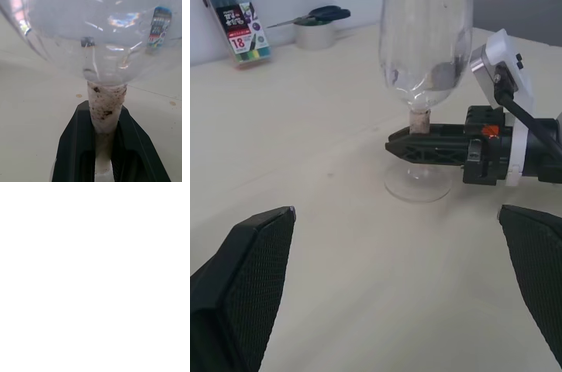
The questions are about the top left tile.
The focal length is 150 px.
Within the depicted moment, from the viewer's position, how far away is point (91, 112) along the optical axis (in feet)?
0.207

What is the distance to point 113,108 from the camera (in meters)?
0.060

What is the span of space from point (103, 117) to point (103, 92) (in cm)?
1.1

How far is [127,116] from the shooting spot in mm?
74

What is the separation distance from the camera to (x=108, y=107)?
59 millimetres

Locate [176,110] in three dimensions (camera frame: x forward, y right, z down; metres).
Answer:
(0.179, 0.100, 0.023)

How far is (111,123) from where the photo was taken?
64 mm

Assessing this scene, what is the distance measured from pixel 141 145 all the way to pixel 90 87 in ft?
0.103

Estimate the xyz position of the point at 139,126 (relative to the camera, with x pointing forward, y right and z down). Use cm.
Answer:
(6.9, 2.2, 1.6)

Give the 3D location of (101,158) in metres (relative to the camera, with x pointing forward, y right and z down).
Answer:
(0.073, 0.005, 0.033)

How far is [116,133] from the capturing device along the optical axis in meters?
0.068

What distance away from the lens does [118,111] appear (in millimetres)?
63

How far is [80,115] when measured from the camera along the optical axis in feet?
0.234

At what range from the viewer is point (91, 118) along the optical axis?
0.219 ft
